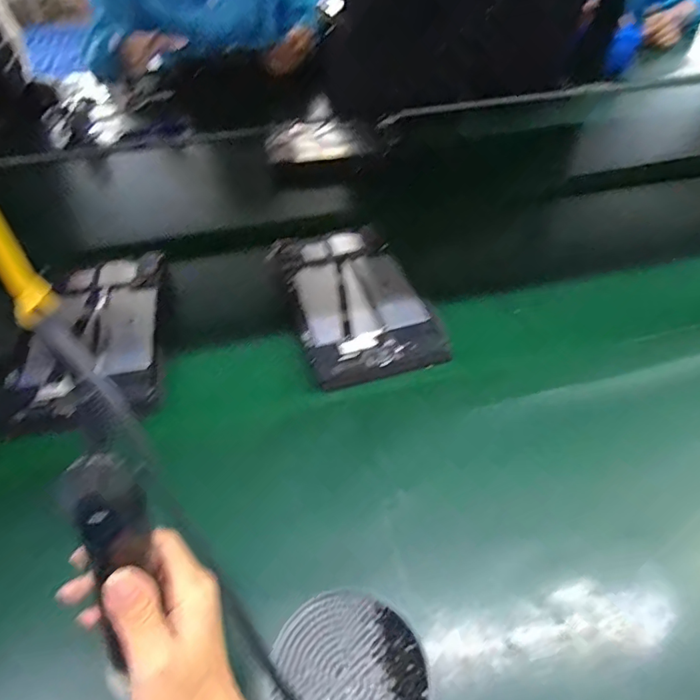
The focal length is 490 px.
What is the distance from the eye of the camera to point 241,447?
0.462 meters

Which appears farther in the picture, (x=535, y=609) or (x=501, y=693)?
(x=535, y=609)

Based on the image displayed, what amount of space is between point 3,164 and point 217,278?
20.75 inches

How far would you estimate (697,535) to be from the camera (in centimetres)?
43.9

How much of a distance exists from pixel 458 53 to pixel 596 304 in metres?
0.640

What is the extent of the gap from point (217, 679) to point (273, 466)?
8.04 inches

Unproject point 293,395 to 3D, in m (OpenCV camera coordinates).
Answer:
(-0.059, 0.047, 0.504)

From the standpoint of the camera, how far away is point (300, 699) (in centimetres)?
34.2

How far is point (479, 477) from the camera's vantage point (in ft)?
1.567

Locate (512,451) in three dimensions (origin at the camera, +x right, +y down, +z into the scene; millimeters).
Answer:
(162, 101, 484)

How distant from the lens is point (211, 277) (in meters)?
0.617

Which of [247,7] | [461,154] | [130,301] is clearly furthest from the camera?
[247,7]

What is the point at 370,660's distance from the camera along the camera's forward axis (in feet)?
1.164

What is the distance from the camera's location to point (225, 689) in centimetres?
27.0

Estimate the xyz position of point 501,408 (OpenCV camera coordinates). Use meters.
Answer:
(0.158, 0.061, 0.507)

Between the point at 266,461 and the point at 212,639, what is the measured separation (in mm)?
193

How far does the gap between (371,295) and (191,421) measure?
250 mm

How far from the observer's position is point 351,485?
463 mm

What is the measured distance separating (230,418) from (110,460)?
25.0 cm

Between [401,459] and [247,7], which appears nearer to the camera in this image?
[401,459]

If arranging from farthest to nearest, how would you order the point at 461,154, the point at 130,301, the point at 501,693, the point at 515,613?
the point at 461,154, the point at 130,301, the point at 515,613, the point at 501,693

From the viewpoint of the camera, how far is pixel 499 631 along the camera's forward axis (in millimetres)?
406

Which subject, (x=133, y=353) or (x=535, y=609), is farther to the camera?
(x=133, y=353)
